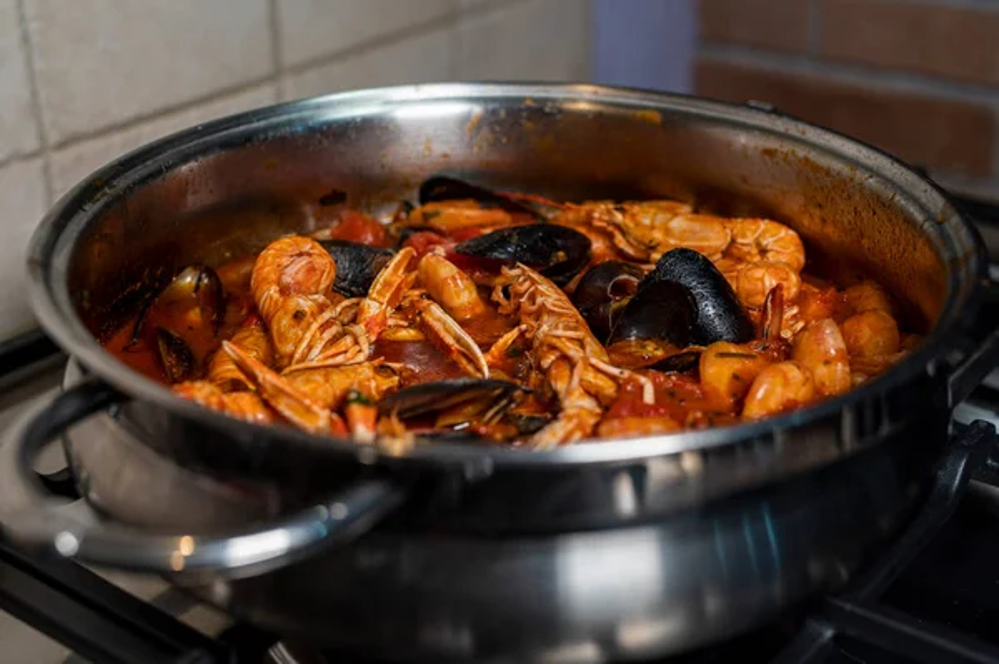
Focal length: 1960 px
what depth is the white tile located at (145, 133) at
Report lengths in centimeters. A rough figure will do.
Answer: 87 cm
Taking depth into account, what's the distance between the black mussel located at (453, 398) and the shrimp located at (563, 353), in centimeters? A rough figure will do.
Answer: 7 cm
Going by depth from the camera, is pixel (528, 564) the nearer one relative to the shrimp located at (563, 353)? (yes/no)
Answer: Yes
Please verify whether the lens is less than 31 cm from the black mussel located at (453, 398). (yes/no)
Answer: No
